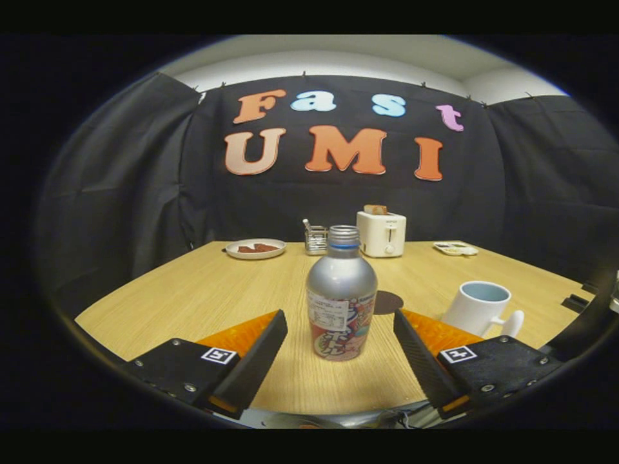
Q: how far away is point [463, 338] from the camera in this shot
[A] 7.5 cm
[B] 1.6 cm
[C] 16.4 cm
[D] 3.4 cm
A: [A]
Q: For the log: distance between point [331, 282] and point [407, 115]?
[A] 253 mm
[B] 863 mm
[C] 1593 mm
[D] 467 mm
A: [B]
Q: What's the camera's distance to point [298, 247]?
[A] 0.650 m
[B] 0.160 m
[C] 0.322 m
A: [A]
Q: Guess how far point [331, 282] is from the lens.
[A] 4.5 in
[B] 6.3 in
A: [B]
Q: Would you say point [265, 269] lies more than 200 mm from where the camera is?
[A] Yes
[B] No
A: [A]
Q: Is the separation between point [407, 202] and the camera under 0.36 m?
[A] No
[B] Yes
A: [A]
